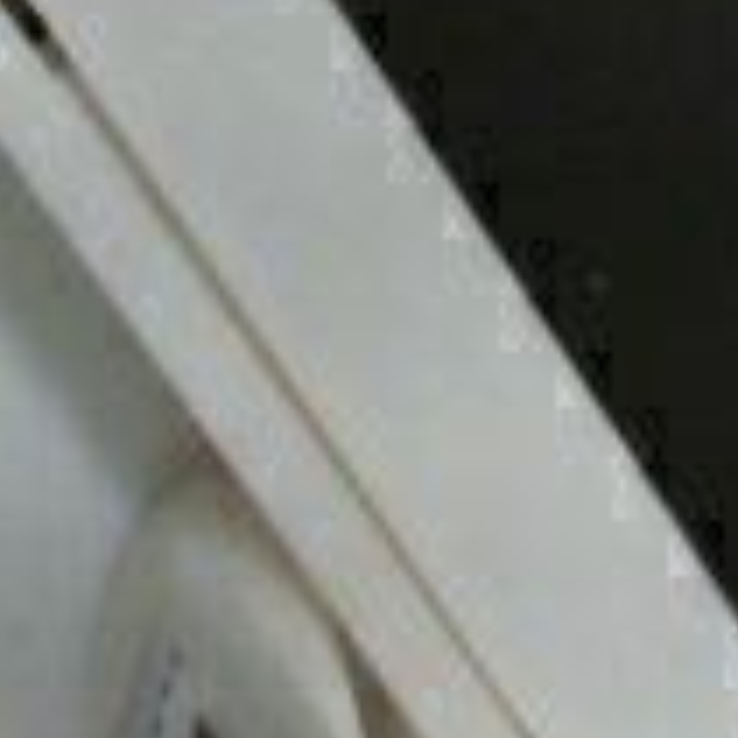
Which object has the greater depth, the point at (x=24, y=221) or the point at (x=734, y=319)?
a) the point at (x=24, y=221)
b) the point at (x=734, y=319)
b
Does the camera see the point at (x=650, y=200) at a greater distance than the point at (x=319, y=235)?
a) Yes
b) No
a
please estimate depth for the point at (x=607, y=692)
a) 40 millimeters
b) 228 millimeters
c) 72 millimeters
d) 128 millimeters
d
